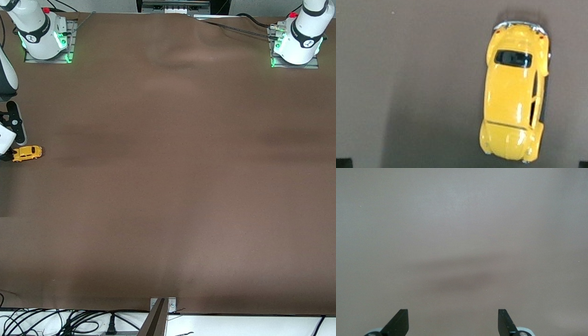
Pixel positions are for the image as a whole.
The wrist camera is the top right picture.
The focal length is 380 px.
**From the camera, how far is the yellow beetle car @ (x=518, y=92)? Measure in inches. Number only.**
10.5

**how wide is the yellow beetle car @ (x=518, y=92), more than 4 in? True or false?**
False.

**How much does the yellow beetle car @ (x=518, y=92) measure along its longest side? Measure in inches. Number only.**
4.1

